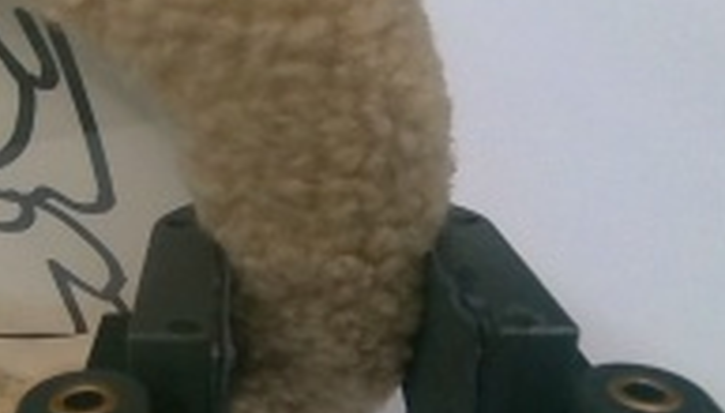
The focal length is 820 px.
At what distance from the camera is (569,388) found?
0.080m

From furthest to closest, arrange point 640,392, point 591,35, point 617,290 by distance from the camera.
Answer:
point 591,35 → point 617,290 → point 640,392

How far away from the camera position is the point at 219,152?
86 millimetres

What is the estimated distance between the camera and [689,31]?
25.7 centimetres

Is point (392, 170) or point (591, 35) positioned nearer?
point (392, 170)

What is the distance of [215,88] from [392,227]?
2.5cm

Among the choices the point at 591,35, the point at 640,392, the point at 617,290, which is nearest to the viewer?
the point at 640,392

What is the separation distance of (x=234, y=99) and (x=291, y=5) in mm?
11

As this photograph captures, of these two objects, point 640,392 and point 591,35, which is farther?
point 591,35

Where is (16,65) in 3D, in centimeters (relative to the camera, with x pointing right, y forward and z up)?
(-4.3, 9.8, 1.8)

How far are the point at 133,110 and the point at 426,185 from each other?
3.9 centimetres

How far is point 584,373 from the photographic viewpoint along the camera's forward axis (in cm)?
7.9

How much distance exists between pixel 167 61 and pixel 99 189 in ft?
0.139

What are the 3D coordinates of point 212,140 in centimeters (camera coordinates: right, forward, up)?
(-1.6, 8.5, 0.7)

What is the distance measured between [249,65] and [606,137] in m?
0.168

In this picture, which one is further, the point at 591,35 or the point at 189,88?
the point at 591,35

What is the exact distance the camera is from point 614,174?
0.730 feet

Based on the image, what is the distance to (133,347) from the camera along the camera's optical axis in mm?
74

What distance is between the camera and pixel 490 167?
220mm

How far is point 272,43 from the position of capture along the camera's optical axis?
79mm

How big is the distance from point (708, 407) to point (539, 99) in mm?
169

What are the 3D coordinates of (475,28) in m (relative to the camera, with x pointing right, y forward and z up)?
(0.032, 0.252, 0.053)

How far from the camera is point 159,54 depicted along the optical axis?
7.9cm
